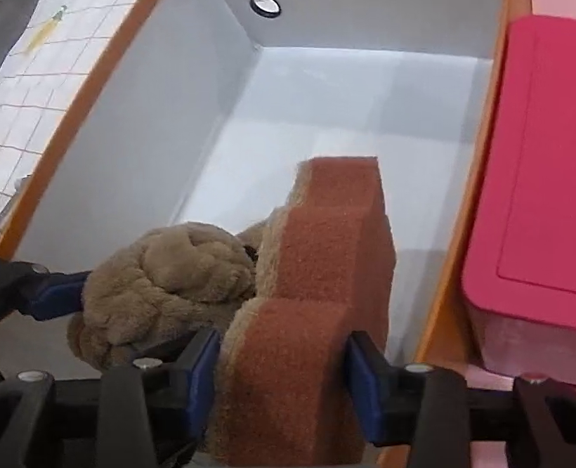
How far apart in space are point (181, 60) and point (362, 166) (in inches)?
8.03

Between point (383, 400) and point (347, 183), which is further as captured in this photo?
point (347, 183)

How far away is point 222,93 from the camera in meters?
0.365

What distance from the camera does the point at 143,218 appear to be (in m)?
0.324

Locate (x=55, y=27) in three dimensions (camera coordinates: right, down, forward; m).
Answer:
(-0.284, -0.250, 0.561)

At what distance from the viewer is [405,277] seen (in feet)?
0.905

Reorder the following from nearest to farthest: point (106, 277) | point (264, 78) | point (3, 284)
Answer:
point (3, 284)
point (106, 277)
point (264, 78)

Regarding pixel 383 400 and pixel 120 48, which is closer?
pixel 383 400

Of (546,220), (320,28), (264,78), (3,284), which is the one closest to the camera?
(546,220)

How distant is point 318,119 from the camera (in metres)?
0.339

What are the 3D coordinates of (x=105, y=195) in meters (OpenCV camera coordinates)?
(-0.106, -0.022, 0.293)

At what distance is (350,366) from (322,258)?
0.109 ft

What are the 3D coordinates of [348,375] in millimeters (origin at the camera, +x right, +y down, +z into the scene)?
(15, 35, 125)

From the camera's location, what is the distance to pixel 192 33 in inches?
12.84

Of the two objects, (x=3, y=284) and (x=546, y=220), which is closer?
(x=546, y=220)

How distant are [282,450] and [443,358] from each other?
0.069m

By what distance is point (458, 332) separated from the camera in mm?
170

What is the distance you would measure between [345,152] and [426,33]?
0.093 metres

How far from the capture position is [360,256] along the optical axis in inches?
5.76

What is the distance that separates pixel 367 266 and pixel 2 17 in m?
2.053

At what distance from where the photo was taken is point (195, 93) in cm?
34.3

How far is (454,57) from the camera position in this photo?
1.030 ft

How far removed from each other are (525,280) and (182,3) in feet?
0.891
